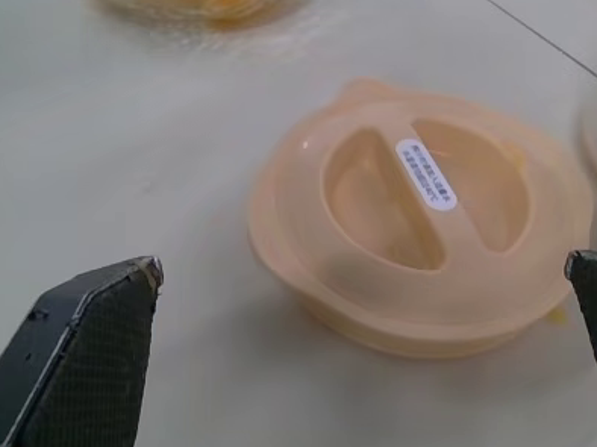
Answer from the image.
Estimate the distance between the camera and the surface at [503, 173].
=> 0.250 m
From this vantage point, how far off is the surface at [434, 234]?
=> 0.226 m
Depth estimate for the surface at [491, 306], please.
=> 0.213 m
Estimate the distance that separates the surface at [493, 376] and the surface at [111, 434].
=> 0.167 m
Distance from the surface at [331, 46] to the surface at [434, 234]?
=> 0.157 m
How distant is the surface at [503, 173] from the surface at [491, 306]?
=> 0.065 m
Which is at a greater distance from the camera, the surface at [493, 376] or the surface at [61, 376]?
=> the surface at [493, 376]
